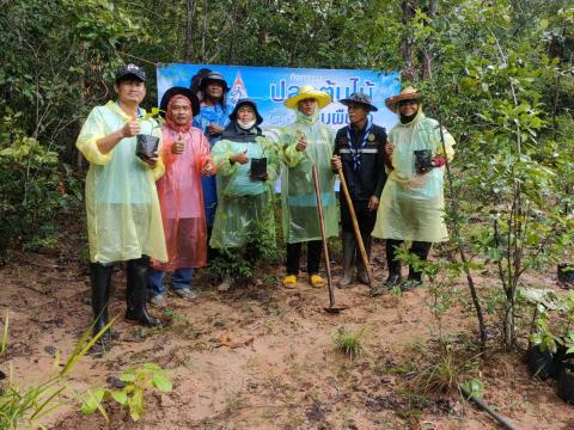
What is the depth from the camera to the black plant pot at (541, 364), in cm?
285.2
